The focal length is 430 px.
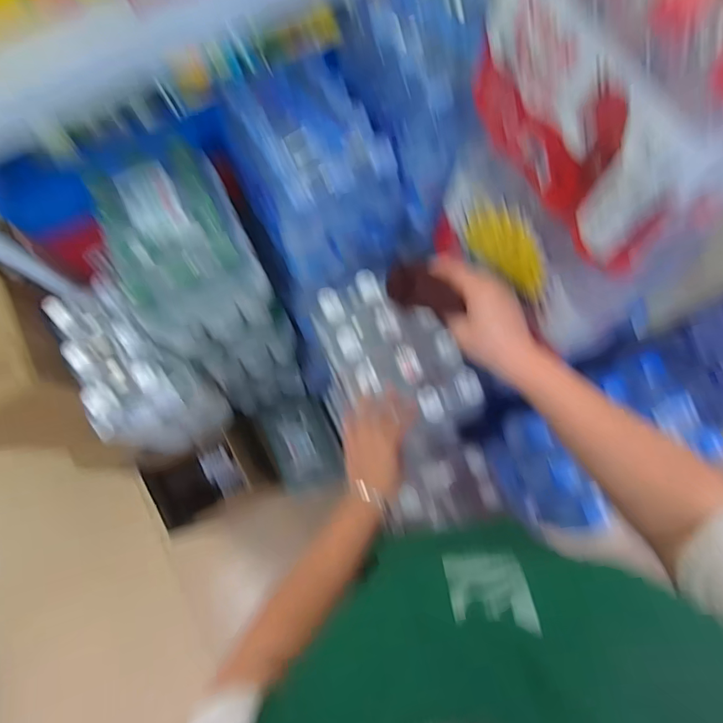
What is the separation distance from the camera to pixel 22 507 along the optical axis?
1.449m

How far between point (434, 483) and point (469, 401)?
6.65 inches

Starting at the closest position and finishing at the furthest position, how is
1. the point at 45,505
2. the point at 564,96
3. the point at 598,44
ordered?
1. the point at 598,44
2. the point at 564,96
3. the point at 45,505

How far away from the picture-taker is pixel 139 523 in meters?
1.670

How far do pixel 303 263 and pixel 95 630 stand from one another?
170.5cm

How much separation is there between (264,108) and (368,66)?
0.160 m

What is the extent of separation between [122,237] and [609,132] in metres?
0.549

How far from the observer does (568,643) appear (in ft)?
0.717

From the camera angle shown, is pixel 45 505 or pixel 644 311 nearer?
pixel 644 311

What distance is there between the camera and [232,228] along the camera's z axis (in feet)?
1.988

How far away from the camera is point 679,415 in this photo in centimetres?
58.2

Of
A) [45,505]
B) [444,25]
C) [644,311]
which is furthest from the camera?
[45,505]

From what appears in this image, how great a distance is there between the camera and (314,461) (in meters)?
1.188

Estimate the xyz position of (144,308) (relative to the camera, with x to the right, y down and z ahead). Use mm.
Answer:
(-295, -71, 592)

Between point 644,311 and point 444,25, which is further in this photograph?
point 644,311

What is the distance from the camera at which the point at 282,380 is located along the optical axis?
1.164 m

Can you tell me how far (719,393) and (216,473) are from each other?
1120mm

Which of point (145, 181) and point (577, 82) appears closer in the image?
point (577, 82)

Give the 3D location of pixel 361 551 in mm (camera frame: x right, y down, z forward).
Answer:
(0, 199, 449)

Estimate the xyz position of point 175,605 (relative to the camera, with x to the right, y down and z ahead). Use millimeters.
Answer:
(-725, 954, 1677)

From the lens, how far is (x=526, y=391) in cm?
41.2

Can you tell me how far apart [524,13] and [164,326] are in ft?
1.807

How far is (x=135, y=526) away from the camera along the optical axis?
5.468 ft
